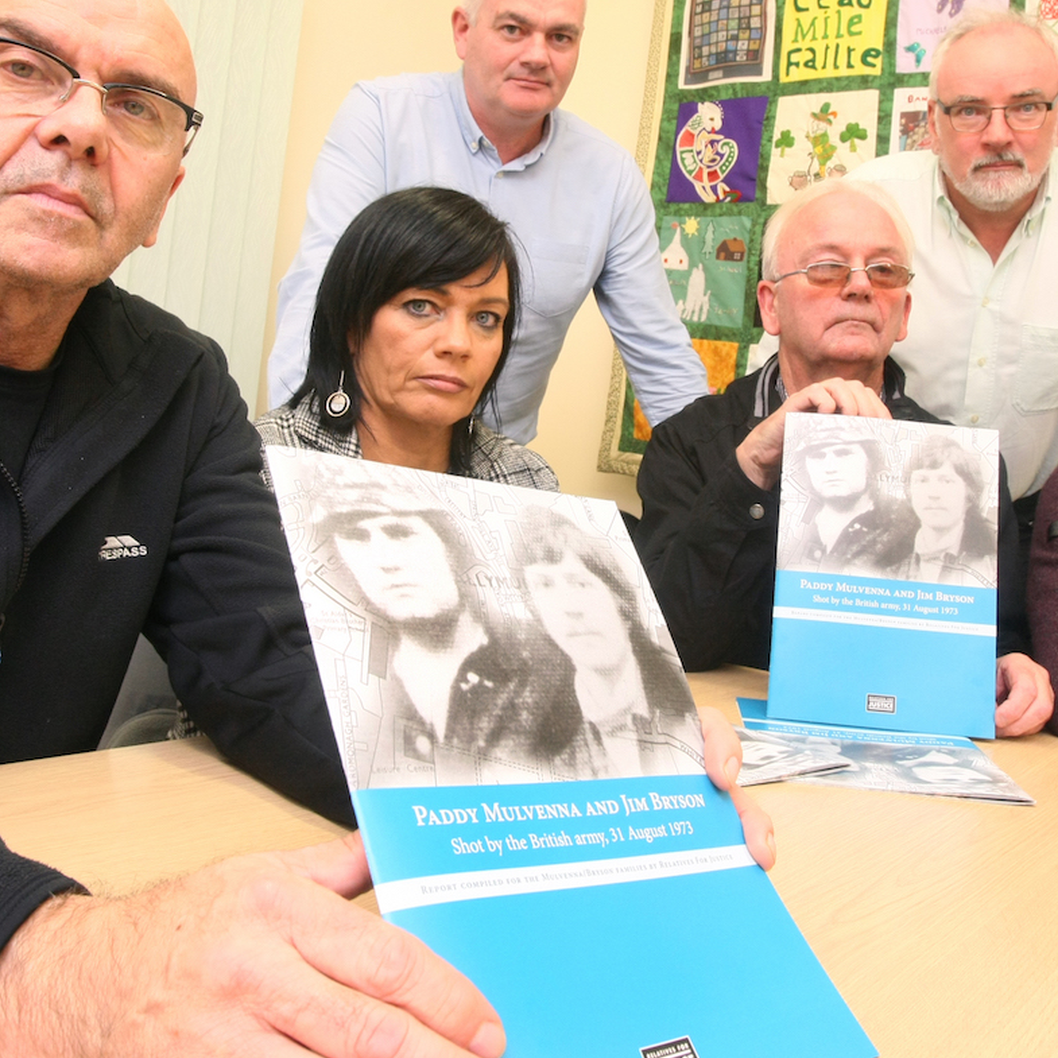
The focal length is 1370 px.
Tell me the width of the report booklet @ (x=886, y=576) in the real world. 0.19 meters
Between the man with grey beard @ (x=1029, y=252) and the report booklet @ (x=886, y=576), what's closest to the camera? The report booklet
